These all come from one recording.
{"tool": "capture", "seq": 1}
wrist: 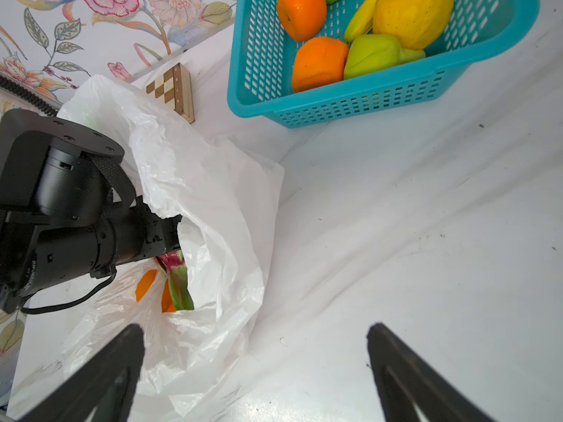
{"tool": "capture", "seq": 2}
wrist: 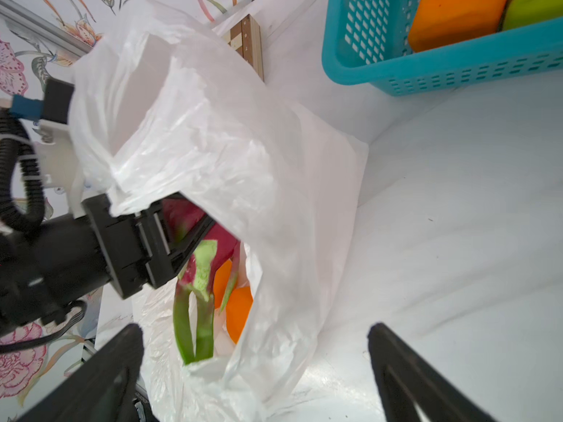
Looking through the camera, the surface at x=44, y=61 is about 539 mm away.
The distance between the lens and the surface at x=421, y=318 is 257 mm.
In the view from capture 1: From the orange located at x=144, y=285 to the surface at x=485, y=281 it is 386 mm.
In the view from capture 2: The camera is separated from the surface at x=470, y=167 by 251 mm.
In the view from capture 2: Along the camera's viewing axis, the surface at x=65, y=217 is 155 mm out.
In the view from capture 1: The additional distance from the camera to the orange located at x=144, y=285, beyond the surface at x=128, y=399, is 244 mm.
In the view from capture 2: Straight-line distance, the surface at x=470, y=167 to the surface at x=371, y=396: 231 mm.
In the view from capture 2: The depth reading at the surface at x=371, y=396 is 270 mm.
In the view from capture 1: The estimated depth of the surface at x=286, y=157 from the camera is 357 mm.
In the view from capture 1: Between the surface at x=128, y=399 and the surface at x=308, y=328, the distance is 242 mm.
